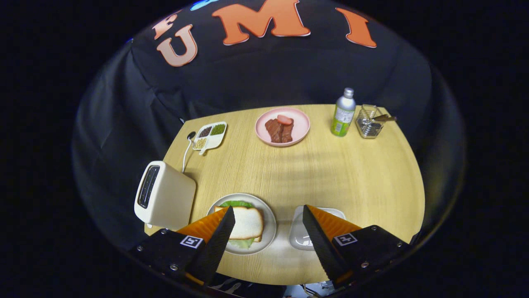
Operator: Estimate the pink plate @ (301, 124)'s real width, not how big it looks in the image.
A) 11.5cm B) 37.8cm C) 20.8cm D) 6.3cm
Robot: C)
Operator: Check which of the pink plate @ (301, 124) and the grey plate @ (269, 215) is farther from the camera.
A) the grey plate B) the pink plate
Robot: B)
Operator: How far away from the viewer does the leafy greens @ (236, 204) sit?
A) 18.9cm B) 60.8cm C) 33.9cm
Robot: C)
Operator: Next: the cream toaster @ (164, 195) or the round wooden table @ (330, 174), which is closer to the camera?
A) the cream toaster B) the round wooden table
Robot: A)
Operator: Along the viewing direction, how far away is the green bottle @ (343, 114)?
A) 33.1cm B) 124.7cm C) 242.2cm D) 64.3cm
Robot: A)
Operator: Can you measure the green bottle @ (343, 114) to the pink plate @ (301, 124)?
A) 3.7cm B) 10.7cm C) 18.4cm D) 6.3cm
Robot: C)
